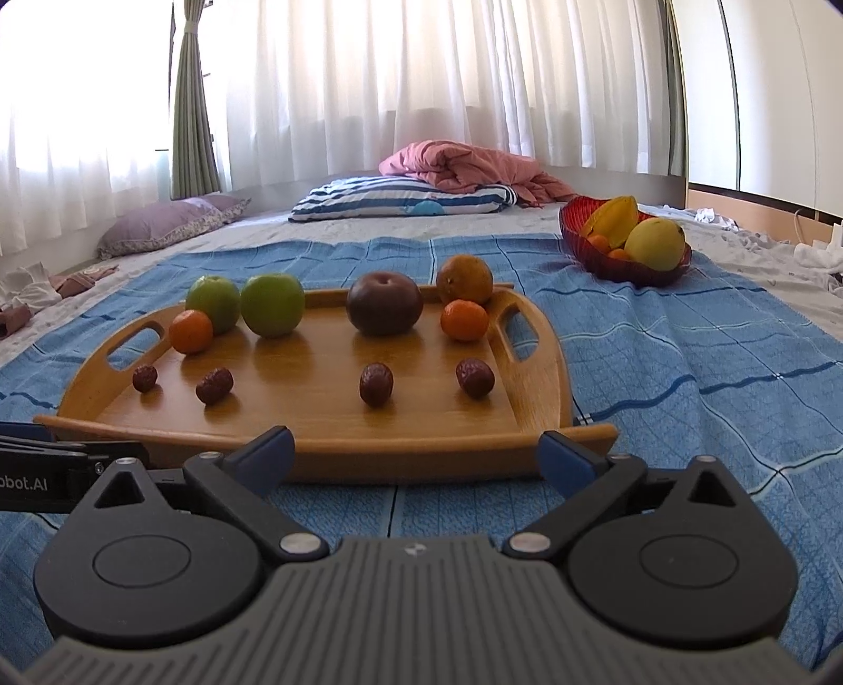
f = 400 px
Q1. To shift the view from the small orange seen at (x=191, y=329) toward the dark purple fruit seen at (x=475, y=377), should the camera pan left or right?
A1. Right

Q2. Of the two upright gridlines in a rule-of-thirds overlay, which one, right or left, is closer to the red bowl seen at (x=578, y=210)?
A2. Right

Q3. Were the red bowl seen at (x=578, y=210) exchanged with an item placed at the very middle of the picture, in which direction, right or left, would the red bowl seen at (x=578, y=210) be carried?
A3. Left

